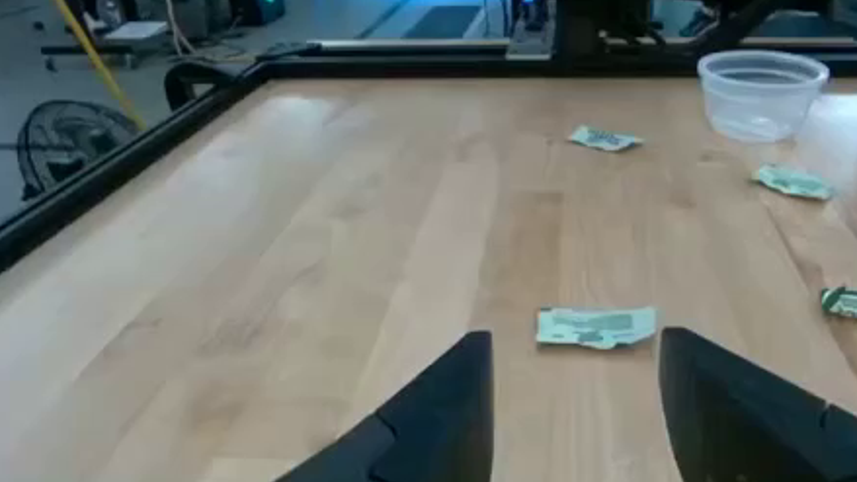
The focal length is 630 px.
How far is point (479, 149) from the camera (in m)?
0.536
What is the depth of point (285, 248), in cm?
40.4
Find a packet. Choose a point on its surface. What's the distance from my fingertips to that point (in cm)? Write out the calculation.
Where the fingertips would meet: at (573, 350), depth ≈ 11.0 cm
Packet: at (598, 328), depth ≈ 32.6 cm
Ahead = object depth - fingertip depth = 32.6 - 11.0 = 21.6 cm
Right of the fingertips ≈ 3.3 cm
Down from the fingertips ≈ 2.7 cm
Total distance = sqrt(ahead^2 + right^2 + down^2) = sqrt(21.6^2 + 3.3^2 + 2.7^2) = 22.0 cm
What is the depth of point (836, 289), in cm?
33.9
